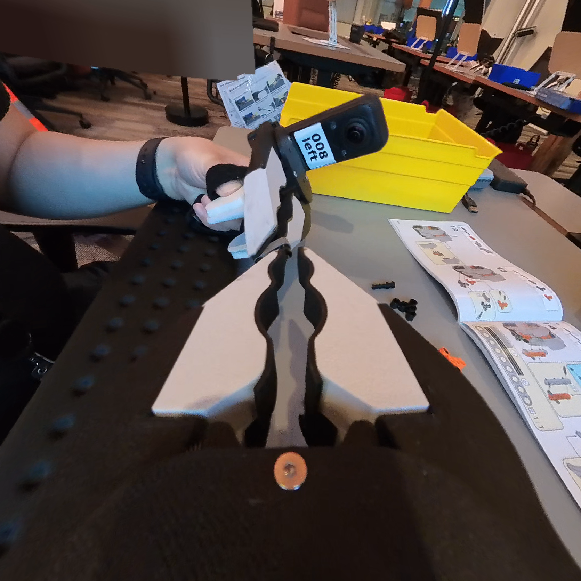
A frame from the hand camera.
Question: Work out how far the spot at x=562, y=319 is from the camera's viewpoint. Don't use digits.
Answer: Eleven inches.

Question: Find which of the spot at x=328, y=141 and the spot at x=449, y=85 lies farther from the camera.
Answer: The spot at x=449, y=85.

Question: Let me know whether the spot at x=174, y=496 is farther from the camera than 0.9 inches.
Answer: Yes.

